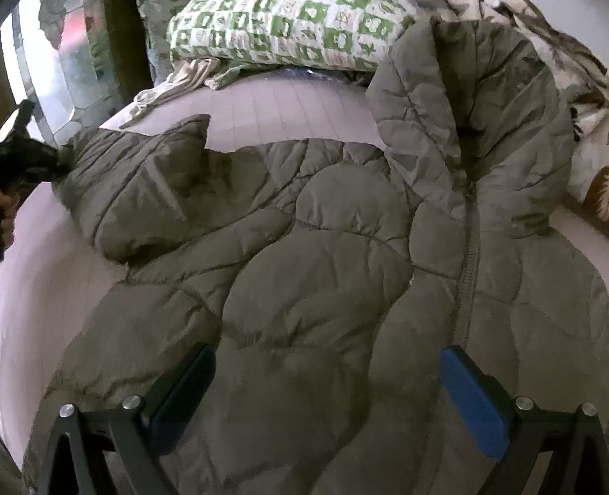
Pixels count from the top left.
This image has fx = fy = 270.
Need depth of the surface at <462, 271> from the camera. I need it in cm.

19.4 cm

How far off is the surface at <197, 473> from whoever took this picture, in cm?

9.8 cm

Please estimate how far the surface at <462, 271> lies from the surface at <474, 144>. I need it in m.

0.212 m

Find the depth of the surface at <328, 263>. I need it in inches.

7.4 in

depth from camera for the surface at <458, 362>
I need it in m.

0.085 m

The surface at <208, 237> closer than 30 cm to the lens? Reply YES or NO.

YES

